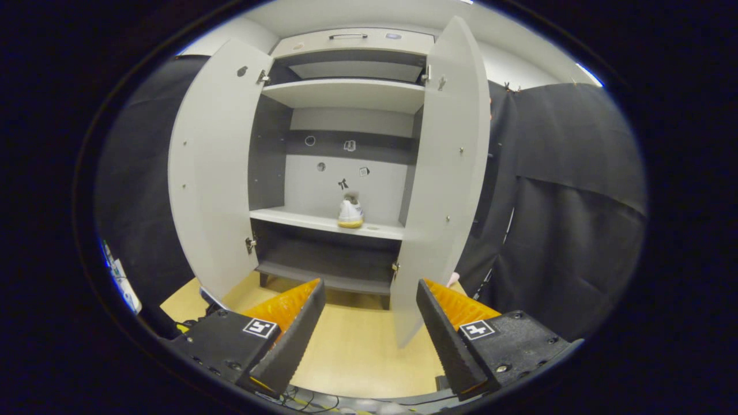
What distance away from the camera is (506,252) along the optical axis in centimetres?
92.0

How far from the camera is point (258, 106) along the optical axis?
386 mm

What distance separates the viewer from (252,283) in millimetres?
570

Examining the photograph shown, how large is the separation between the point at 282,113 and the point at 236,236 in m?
0.515

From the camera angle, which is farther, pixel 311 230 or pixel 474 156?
pixel 311 230

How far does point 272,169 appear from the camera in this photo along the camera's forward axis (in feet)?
1.934

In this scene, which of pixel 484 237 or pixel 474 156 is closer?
pixel 474 156

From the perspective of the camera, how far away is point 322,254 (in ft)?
2.250

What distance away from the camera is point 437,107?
11.19 inches

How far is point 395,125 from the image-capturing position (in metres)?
0.622

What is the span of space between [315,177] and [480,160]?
0.638 metres

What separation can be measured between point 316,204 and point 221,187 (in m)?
0.424

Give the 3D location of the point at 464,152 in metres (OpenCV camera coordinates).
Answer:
(0.115, -0.083, 0.194)

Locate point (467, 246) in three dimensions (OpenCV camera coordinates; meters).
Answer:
(0.616, 0.247, 1.031)

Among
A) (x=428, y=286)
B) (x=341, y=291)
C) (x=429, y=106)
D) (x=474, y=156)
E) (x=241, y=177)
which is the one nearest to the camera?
(x=428, y=286)

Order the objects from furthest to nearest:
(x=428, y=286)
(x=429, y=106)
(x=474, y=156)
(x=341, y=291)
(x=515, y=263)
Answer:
(x=515, y=263) > (x=341, y=291) > (x=429, y=106) > (x=474, y=156) > (x=428, y=286)

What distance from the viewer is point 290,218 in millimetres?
483

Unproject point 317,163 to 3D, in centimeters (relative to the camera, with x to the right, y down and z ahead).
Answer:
(-20.9, -21.5, 68.4)

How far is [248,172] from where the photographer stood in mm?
445

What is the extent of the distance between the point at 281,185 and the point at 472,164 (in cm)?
70.0

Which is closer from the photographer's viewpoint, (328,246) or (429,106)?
(429,106)

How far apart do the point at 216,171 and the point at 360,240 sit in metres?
0.622

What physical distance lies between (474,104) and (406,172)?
51.9 cm
